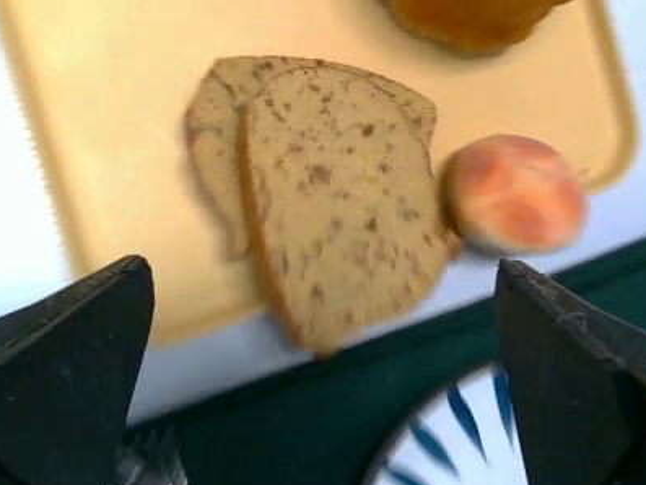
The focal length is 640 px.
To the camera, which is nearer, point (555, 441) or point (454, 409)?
point (555, 441)

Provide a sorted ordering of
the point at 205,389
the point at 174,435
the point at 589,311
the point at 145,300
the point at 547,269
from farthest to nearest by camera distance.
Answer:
1. the point at 547,269
2. the point at 205,389
3. the point at 174,435
4. the point at 145,300
5. the point at 589,311

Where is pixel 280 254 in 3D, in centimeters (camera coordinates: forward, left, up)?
(25.2, 1.6, -0.5)

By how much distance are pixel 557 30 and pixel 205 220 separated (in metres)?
0.216

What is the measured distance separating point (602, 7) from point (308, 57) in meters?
0.176

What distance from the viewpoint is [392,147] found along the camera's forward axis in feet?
0.865

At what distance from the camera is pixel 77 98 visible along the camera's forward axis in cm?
26.9

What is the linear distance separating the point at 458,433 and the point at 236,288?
0.130 m

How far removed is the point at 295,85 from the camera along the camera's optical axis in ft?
0.820

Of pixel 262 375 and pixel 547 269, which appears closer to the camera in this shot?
pixel 262 375

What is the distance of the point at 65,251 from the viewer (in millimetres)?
271

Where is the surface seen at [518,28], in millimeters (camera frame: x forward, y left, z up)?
(289, -91, 100)

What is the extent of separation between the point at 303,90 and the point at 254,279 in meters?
0.091

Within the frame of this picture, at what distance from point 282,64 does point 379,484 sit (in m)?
0.195

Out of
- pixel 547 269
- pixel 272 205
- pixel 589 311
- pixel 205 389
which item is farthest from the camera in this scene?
pixel 547 269

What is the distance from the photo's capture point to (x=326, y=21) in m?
0.300

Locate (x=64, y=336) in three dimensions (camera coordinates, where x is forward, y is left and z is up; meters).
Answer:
(0.107, 0.043, -0.015)

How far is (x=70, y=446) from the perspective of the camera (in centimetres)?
11.1

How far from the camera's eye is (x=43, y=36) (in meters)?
0.264

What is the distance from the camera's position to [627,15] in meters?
0.355

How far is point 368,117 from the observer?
25.9 cm

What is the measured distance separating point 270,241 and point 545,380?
0.503ft

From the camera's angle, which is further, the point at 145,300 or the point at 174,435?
the point at 174,435
